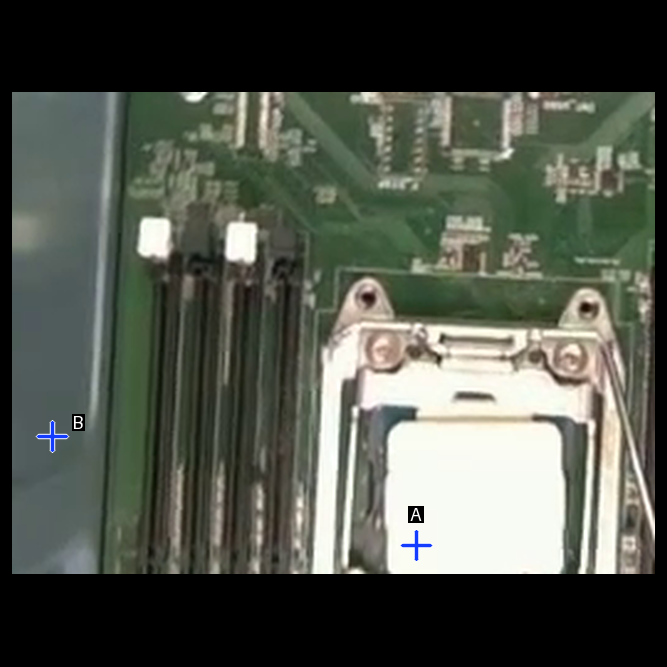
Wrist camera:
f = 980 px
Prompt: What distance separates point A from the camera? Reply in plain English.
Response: That's 244 mm.

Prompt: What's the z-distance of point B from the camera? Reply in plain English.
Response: I'd say 225 mm.

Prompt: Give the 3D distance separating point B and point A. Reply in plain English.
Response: About 89 mm, straight-line.

